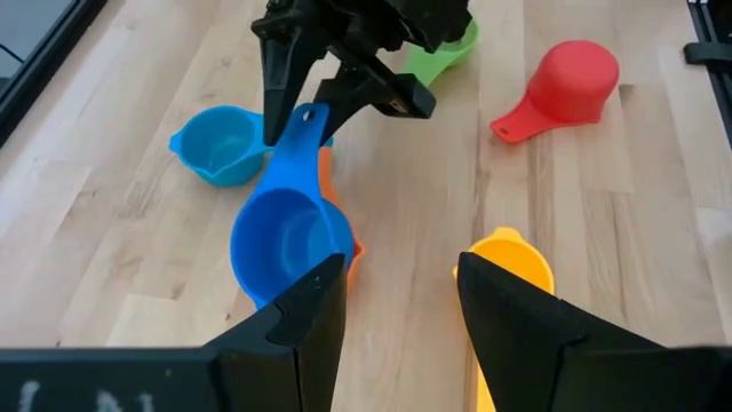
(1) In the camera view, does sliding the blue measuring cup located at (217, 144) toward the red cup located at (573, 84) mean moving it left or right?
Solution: right
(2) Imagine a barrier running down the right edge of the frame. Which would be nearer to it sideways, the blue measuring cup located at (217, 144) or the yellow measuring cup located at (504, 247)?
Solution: the yellow measuring cup
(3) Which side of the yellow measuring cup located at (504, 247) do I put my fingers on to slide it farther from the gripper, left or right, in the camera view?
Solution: left
